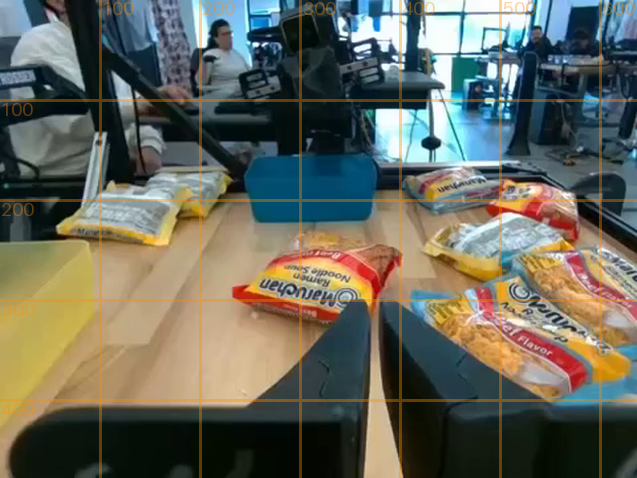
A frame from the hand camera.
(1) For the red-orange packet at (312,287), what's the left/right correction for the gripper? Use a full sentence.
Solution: The lateral offset of the red-orange packet at (312,287) from the gripper fingertips is 3.3 centimeters to the left.
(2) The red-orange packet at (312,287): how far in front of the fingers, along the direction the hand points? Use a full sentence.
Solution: To be level with the red-orange packet at (312,287), the gripper must still advance 24.1 centimeters.
